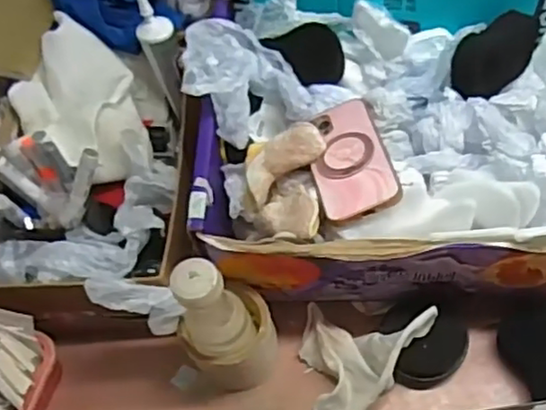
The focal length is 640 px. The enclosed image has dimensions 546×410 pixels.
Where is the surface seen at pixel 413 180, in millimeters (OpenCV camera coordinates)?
(136, -24, 614)

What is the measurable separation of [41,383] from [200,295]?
22.0 centimetres

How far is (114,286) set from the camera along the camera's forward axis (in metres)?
0.613

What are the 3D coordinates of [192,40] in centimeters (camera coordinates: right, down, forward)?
(-7.2, -15.3, 68.0)

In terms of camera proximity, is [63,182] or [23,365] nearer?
[23,365]

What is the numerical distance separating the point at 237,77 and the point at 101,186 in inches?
7.57

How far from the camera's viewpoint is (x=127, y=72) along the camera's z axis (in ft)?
2.549

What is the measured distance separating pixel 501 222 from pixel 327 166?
0.176 meters

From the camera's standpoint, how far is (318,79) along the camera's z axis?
2.394 ft

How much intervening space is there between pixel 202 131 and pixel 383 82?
7.99 inches

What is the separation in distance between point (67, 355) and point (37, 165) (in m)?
0.196

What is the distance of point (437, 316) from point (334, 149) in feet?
0.634

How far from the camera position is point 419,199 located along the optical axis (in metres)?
0.601

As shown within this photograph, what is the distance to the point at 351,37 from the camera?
0.733m

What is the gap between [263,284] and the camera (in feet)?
2.161

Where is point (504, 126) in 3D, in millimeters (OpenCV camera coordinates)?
(217, -74, 592)

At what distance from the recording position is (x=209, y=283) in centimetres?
53.6

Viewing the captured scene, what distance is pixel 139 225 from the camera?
657 millimetres

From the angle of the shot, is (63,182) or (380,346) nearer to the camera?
(380,346)

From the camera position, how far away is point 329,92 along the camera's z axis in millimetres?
706
